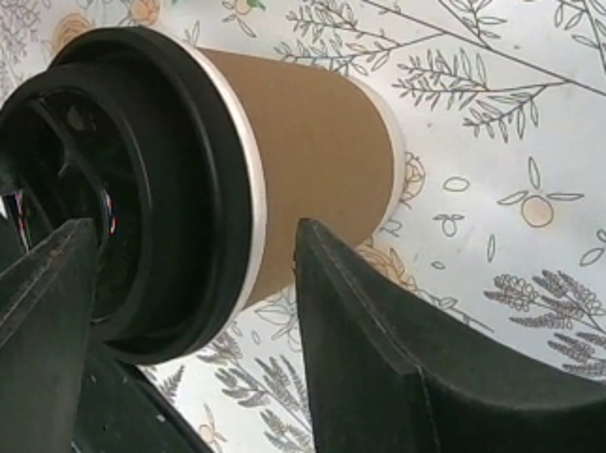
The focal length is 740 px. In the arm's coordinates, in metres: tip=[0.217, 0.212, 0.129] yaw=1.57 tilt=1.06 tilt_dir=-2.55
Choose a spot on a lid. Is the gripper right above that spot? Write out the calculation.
Lid: pixel (134, 188)
Where the gripper would land: (460, 187)
Offset right in the picture ~ -0.026 m
Offset up in the picture ~ 0.006 m
Picture right, in the arm's axes = (cos(yaw), sin(yaw)) = (cos(1.57), sin(1.57)) = (0.001, 1.000)
Picture up, in the arm's axes = (-sin(yaw), cos(yaw)) = (-1.000, 0.001)
Move = offset right * picture right + offset up * picture up = -0.026 * (0.001, 1.000) + 0.006 * (-1.000, 0.001) = (-0.006, -0.026) m
New position = tip + move = (0.217, 0.212) + (-0.006, -0.026) = (0.211, 0.186) m
Distance to move = sqrt((-0.006)**2 + (-0.026)**2) = 0.027 m
Lined up (within 0.02 m)? 0.027 >= 0.02, so no
